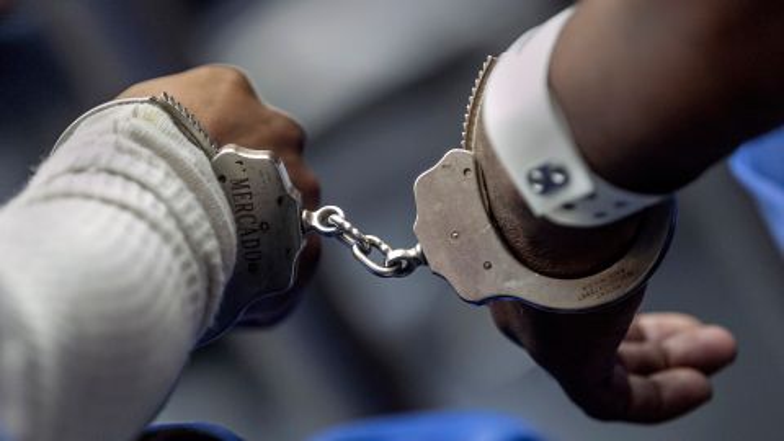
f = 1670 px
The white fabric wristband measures 0.027 m across.
